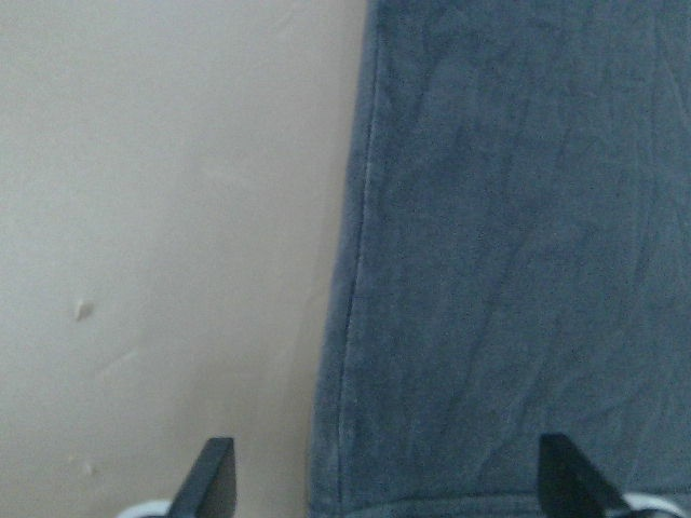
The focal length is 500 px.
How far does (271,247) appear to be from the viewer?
0.217m

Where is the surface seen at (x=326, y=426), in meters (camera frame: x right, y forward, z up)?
(-0.008, 0.208, -0.068)

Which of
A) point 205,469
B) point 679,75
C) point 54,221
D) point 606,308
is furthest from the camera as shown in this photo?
point 679,75

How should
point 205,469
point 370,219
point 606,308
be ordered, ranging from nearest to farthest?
point 205,469 < point 370,219 < point 606,308

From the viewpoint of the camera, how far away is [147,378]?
0.198 metres

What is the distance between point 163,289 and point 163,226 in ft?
0.085

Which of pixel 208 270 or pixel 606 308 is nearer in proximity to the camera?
pixel 208 270

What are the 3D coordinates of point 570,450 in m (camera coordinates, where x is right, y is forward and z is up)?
(0.056, 0.126, -0.047)

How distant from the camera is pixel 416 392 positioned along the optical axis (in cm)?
22.3

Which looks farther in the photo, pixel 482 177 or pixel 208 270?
pixel 482 177

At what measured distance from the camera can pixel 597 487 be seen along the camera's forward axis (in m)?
0.111

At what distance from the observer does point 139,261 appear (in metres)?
0.201

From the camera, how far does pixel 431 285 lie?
0.758ft

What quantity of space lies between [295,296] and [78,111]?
114 millimetres

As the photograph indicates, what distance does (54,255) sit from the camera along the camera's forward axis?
0.191m

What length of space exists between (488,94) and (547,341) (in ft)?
0.417

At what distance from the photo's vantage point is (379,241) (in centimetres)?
22.6

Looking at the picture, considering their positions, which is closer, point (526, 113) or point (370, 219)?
point (370, 219)

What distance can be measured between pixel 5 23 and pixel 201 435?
0.586ft

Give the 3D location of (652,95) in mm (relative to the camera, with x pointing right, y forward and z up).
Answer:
(179, 291, 97)

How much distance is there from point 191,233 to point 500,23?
0.191 m

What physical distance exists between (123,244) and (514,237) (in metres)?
0.177

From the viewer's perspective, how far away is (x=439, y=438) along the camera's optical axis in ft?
0.732
